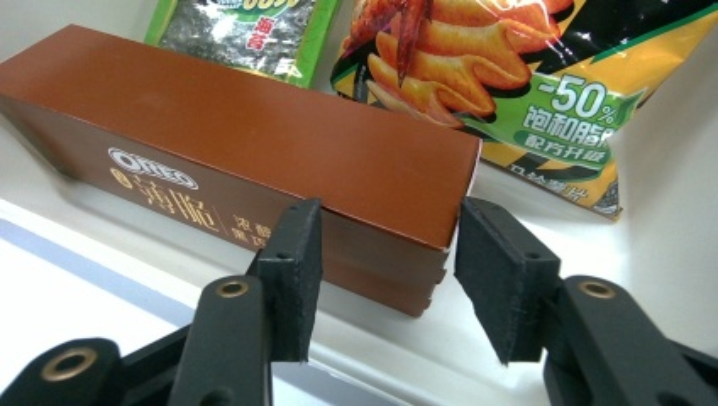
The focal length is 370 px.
**Question:** What depth would a depth sensor at the camera report for the black-and-yellow chip bag near (508, 76) in cm? Roughly is fine.
**Answer:** 14 cm

**Question:** Work out which of the point at (669, 107) and the red-brown box near (254, 144) is closer to the camera.
**Answer:** the red-brown box near (254, 144)

**Question:** Please estimate how far the red-brown box near (254, 144) lies from the black-and-yellow chip bag near (508, 76). [cm] Roughly is fine.
**Answer:** 10 cm

**Question:** Now find how far the green packet near (246, 29) is from the point at (673, 41). [cm] Roughly is fine.
**Answer:** 18 cm

**Question:** I'm trying to figure out if the green packet near (246, 29) or the point at (444, 249) is closer to the camera. Which?
**Answer:** the point at (444, 249)

**Question:** Between the point at (107, 149) and the point at (392, 268), which is at greater depth?
**Answer:** the point at (107, 149)

**Question:** I need the actual distance from the point at (669, 107) to the point at (444, 249), not the on-screen one. [cm] Roughly is fine.
**Answer:** 16 cm

